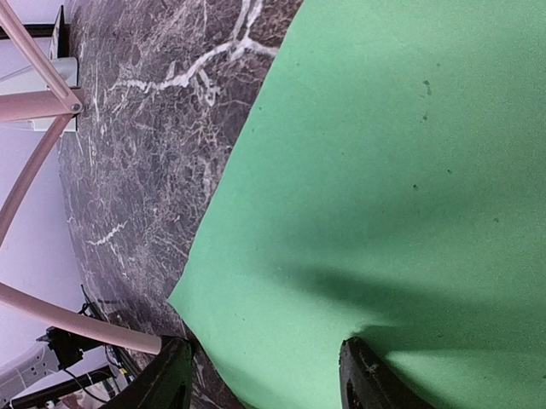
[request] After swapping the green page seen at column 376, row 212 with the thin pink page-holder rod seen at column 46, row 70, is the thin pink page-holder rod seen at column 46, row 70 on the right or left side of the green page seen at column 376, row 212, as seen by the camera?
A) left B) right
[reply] B)
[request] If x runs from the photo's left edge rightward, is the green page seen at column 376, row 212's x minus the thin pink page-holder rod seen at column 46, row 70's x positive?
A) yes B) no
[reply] A)
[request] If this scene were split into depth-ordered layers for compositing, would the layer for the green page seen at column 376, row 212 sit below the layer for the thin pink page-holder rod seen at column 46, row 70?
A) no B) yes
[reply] A)
